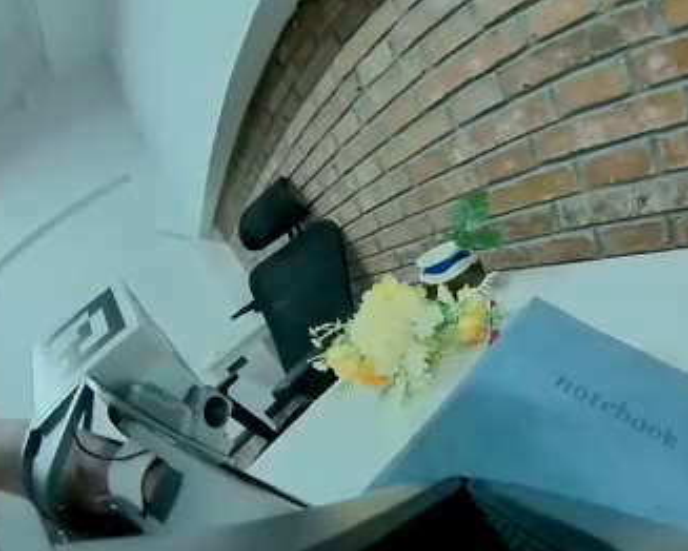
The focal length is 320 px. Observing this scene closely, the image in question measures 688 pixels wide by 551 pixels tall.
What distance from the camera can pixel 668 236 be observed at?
11.92 inches

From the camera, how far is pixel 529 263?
0.546 metres

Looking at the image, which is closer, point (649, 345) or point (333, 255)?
point (649, 345)

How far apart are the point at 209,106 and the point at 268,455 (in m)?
1.074

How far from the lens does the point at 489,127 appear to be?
1.607 feet

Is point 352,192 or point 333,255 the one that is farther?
point 333,255

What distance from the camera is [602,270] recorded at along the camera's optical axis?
0.301 metres

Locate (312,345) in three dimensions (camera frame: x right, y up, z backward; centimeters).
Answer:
(-11.7, -24.5, -115.7)

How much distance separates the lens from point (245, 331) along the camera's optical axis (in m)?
1.769

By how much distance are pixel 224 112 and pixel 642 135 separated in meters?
1.106

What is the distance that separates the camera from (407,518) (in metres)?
0.070

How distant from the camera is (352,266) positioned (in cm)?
114.0

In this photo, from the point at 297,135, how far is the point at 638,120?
0.907 m

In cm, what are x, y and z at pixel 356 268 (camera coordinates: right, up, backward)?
(4.2, 2.6, -112.1)

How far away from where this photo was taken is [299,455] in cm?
36.2

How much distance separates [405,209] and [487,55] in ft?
1.305

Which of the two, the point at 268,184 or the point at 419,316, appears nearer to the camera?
the point at 419,316

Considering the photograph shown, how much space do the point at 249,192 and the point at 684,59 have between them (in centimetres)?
160.9

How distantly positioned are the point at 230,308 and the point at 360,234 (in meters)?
1.809

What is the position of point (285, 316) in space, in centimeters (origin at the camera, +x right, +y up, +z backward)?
(-22.4, -15.1, -125.6)

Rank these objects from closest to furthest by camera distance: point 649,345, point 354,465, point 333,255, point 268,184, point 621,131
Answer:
1. point 649,345
2. point 354,465
3. point 621,131
4. point 333,255
5. point 268,184

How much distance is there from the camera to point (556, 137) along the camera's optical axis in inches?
15.73

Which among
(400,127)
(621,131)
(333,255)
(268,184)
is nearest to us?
(621,131)
